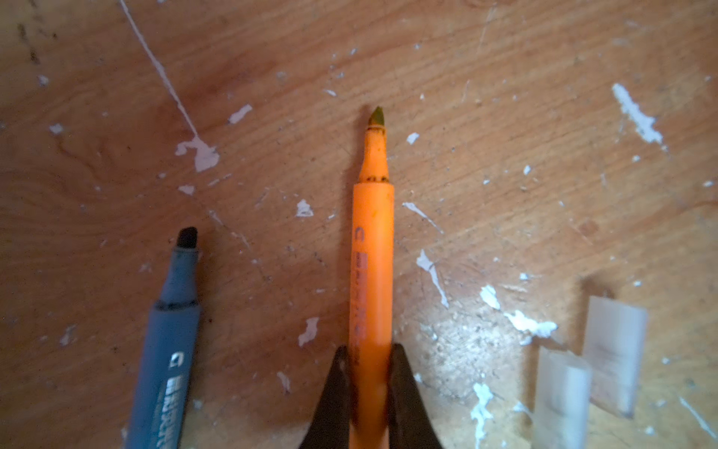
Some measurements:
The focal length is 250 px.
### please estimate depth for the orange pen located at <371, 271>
3.4 inches

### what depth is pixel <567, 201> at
4.0 inches

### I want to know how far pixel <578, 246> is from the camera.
4.0 inches

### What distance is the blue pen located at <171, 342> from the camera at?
3.4 inches

